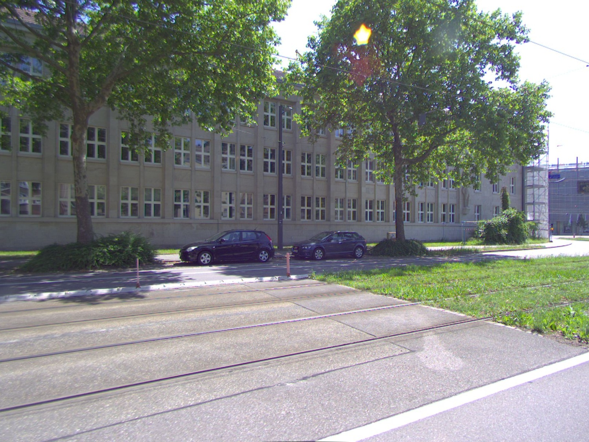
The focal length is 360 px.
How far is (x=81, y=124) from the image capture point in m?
14.2

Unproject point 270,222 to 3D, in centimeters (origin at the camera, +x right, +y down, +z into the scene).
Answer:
(-182, 10, 2809)

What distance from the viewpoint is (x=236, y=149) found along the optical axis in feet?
89.3

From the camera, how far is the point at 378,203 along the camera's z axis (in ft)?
112

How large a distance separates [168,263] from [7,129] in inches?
552

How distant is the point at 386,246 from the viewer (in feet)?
69.3

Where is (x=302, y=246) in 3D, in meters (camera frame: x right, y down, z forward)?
(0.42, 1.21, 17.91)

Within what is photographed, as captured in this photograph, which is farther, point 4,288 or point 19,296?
point 4,288

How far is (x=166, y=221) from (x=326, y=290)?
1868 centimetres

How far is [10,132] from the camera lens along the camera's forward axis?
21052 mm

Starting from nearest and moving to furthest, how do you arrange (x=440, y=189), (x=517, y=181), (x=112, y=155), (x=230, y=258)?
(x=230, y=258)
(x=112, y=155)
(x=440, y=189)
(x=517, y=181)

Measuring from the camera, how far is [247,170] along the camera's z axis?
2762 centimetres

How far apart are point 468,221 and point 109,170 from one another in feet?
114

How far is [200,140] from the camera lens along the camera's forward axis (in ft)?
86.1

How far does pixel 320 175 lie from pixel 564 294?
24.1 metres

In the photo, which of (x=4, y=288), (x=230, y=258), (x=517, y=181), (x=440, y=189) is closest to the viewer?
(x=4, y=288)

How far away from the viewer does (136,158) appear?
28918 millimetres

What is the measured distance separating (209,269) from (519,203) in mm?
34374

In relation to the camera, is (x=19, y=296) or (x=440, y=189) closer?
(x=19, y=296)

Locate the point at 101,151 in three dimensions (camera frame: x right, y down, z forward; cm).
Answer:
(-1451, -498, 2779)

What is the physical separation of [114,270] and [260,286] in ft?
23.3

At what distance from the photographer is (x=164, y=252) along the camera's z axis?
19633mm

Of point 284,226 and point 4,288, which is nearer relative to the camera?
point 4,288
